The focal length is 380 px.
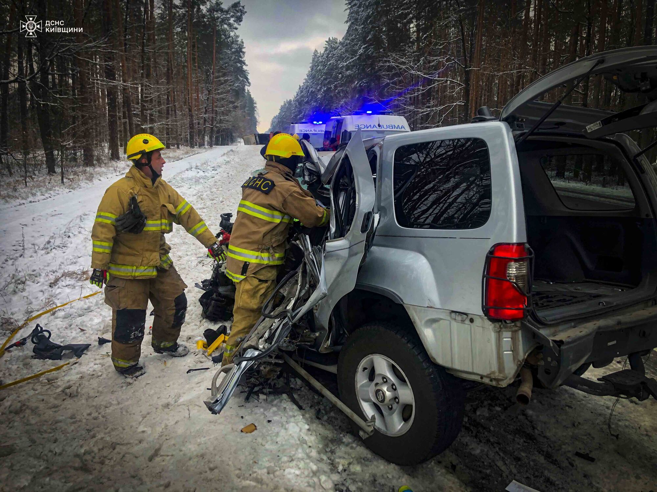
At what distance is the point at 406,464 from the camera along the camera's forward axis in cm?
236

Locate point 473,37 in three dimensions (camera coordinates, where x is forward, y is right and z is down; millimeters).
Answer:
(15406, 5906, -8520)

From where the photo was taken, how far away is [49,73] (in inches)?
426

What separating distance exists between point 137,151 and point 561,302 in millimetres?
3870

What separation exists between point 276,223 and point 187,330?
224 centimetres

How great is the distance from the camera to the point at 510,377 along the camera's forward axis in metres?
1.97

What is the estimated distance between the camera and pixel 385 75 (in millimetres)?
23031

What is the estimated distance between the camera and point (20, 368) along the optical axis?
366cm

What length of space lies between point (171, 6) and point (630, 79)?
106 ft

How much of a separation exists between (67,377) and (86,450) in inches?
48.8

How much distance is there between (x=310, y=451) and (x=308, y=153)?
8.20 ft

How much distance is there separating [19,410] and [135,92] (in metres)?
22.0

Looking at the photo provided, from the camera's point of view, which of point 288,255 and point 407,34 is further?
point 407,34

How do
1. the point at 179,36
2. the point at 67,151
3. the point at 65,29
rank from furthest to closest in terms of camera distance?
the point at 179,36 > the point at 67,151 > the point at 65,29

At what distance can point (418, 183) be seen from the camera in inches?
102

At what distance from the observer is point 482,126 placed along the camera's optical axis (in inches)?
86.6

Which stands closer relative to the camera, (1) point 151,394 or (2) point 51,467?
(2) point 51,467

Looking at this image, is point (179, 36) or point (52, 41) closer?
point (52, 41)

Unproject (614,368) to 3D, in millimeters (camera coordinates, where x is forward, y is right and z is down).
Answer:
(3764, 2848, 1223)

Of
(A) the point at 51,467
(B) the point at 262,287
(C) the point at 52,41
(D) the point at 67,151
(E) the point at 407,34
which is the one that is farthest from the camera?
(E) the point at 407,34

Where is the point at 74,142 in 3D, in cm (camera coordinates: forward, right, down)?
(1380, -928, -379)

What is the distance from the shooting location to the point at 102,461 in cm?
250

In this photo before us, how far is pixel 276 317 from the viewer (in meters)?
3.08
